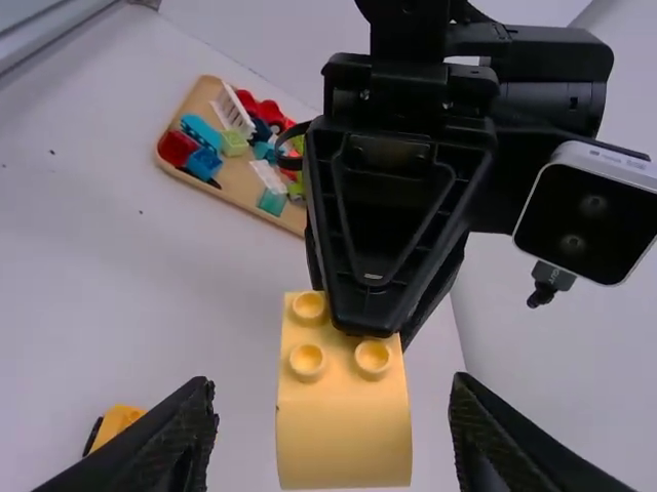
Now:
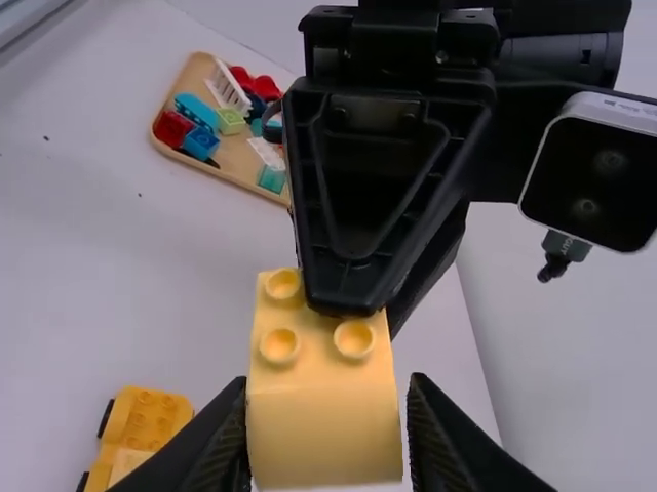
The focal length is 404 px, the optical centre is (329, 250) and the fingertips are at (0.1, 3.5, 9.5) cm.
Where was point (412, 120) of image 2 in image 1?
[422, 161]
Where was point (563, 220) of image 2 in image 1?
[551, 253]
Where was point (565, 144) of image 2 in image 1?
[554, 186]
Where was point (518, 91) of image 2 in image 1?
[515, 135]
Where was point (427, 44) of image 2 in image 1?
[435, 92]
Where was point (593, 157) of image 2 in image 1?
[579, 199]
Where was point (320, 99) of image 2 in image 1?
[341, 138]
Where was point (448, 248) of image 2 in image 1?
[449, 275]
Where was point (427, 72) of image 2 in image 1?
[436, 118]
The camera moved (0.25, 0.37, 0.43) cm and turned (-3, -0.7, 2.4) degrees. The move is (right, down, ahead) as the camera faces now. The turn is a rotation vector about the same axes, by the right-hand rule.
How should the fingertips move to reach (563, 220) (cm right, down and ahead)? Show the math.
Match in image 1: (551, 253)
Lens distortion: small
Corrected for the turn = (551, 253) rotated by (3, 0.7, -2.4) degrees = (557, 222)
Shift in x = 557 - 563 = -6 px, too small to triangulate
Depth by eye ≈ 14.5 cm
Right of the camera = (x - centre x) × depth / focal length = (563 - 329) × 14.5 / 404 = 8.4 cm
Down from the camera = (y - centre y) × depth / focal length = (220 - 250) × 14.5 / 404 = -1.1 cm
Offset = (right, down, depth) - fingertips = (8.4, -1.1, 14.5) - (0.1, 3.5, 9.5) = (8.3, -4.6, 5.0) cm
Between the fingers? no
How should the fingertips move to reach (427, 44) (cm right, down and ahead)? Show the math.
Match in image 1: (435, 92)
Lens distortion: small
Corrected for the turn = (435, 92) rotated by (3, 0.7, -2.4) degrees = (435, 62)
Shift in y = 62 - 44 = 18 px
Pixels from centre = 62 - 250 = -188 px
Depth = (focal length × move down - pixels from centre × move ahead) / shift = (404 × 0.37 - (-188) × 0.43) / 18 = (149.48 - (-80.84)) / 18 = 230.32 / 18 = 12.8 cm
Right of the camera = (x - centre x) × depth / focal length = (427 - 329) × 12.8 / 404 = 3.1 cm
Down from the camera = (y - centre y) × depth / focal length = (44 - 250) × 12.8 / 404 = -6.5 cm
Offset = (right, down, depth) - fingertips = (3.1, -6.5, 12.8) - (0.1, 3.5, 9.5) = (3.0, -10.0, 3.3) cm
Between the fingers? no
